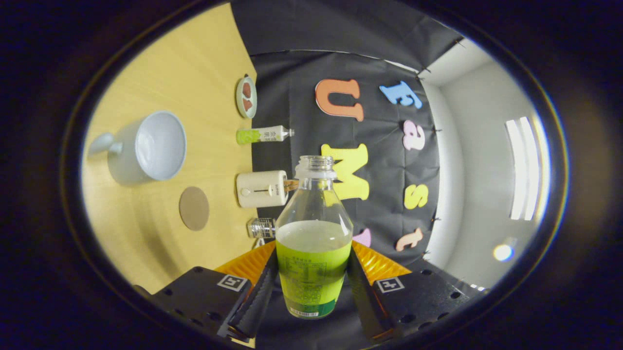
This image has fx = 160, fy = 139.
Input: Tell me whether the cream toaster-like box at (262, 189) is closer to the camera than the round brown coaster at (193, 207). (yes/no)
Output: No.
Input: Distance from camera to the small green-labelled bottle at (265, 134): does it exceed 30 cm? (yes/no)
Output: Yes.
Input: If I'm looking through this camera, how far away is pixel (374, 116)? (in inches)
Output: Around 33.0 in.
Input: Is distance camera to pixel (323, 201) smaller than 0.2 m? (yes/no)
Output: Yes.
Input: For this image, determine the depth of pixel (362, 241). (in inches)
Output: 34.9 in from the camera.
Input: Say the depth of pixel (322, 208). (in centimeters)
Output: Somewhere near 11.0 cm.
